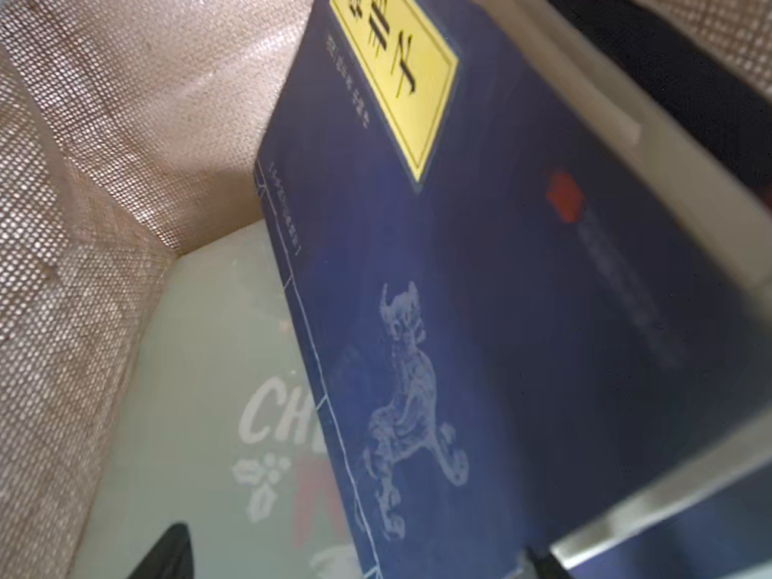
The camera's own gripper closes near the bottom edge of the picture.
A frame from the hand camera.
Would the gripper still be short of the navy book at (485, 281) after advancing 40 millimeters in the direction it points? (yes/no) No
In the photo, does the navy book at (485, 281) appear to the left of the hand? (yes/no) No
